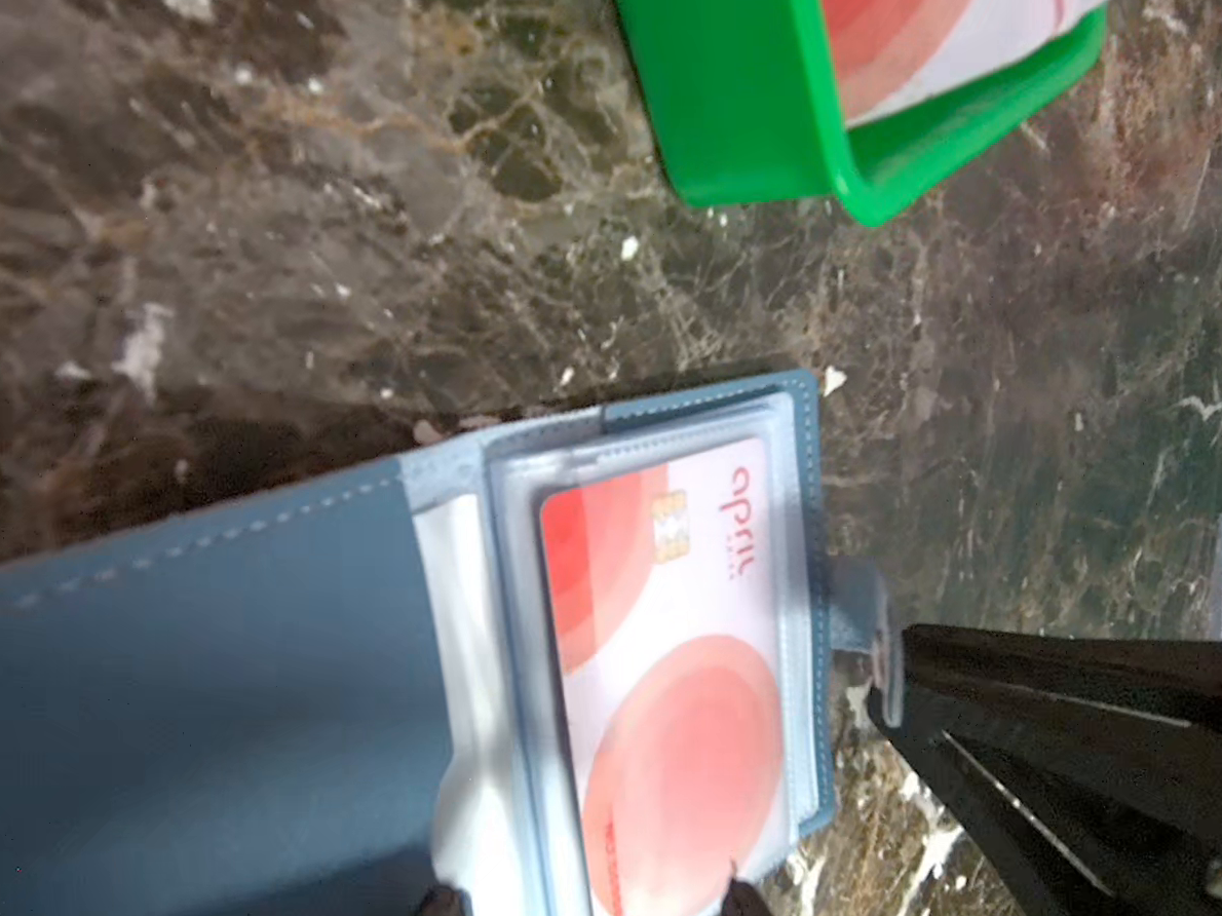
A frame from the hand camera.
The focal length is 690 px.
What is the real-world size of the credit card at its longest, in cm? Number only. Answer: 8.2
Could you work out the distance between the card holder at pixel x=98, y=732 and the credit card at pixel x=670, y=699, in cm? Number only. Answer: 8.4
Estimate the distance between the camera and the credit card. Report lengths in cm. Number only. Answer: 12.3
